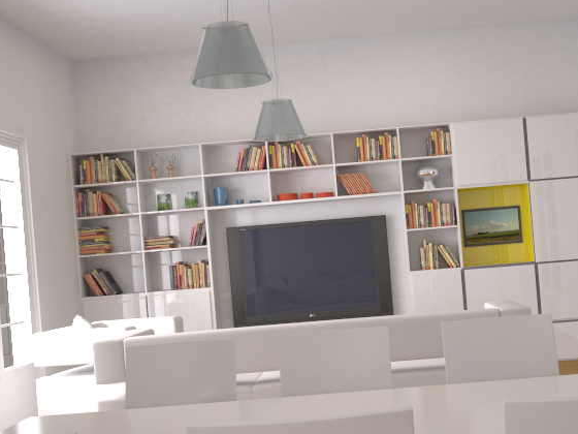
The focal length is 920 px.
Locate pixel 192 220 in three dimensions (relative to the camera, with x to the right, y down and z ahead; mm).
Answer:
(-1002, 40, 9682)

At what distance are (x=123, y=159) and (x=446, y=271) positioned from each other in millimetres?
3521

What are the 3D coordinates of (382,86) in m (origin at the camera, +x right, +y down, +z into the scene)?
(0.98, -1.37, 9.63)

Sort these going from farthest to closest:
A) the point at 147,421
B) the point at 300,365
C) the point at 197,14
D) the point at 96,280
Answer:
the point at 96,280 > the point at 197,14 > the point at 300,365 > the point at 147,421

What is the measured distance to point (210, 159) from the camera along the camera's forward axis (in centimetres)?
969

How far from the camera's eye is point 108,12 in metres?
8.18

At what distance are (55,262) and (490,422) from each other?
6.78 metres

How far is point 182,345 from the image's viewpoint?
4.01 m

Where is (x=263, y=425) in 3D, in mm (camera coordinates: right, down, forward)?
(-51, 422, 1852)

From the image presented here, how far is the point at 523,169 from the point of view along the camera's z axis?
29.8ft

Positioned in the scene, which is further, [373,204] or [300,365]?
[373,204]

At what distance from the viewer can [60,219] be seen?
29.8 ft

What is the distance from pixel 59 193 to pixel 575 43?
17.9 ft

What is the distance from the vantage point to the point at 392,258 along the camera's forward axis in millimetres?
9468

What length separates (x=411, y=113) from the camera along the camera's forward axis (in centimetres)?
959

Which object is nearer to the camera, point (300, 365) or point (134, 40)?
point (300, 365)

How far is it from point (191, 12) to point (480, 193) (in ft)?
11.2

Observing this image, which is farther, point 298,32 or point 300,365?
point 298,32

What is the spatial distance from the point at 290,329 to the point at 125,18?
4.10 m

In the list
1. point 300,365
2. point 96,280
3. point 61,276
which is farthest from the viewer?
point 96,280

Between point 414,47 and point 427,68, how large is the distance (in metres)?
0.27

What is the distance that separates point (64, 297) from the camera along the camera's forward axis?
8995 millimetres

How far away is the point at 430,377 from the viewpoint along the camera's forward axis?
5.34 metres
